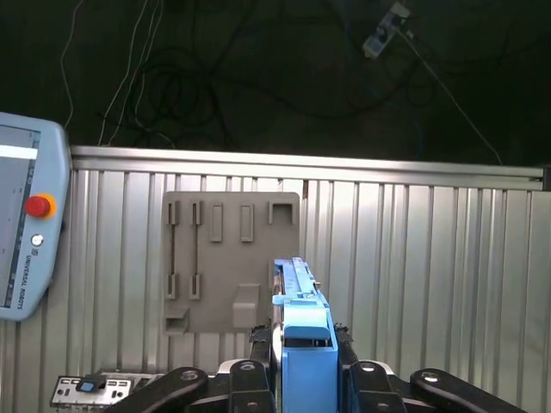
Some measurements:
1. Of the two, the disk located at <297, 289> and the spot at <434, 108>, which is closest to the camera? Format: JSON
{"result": "disk located at <297, 289>"}
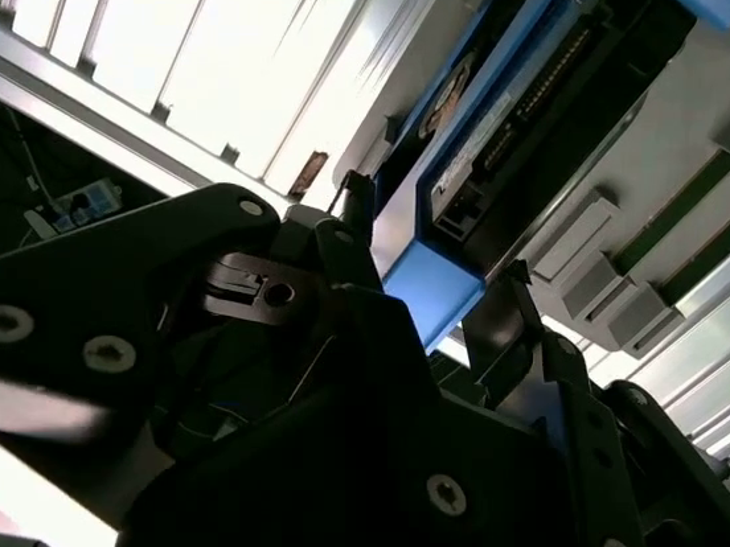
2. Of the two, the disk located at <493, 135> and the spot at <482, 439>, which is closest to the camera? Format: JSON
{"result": "spot at <482, 439>"}
